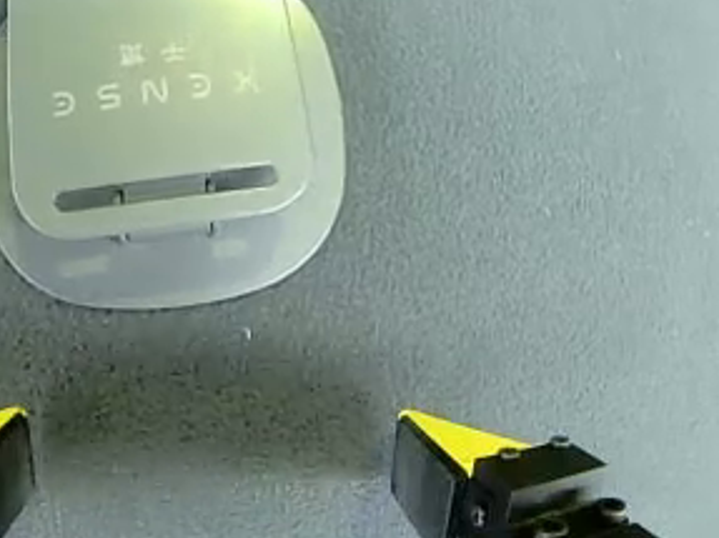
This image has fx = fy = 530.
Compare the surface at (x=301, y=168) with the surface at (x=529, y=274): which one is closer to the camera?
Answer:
The surface at (x=301, y=168).
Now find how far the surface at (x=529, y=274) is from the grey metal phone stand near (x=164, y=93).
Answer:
10.0 cm.
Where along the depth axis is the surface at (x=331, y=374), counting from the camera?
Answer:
11.9 cm.
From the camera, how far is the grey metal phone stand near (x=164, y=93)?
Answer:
9.0 cm.
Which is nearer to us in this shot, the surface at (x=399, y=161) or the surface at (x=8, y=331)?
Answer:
The surface at (x=8, y=331).
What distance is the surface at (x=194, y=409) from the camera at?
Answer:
10.9 cm.
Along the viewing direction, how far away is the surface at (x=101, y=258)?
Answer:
10.3 cm.
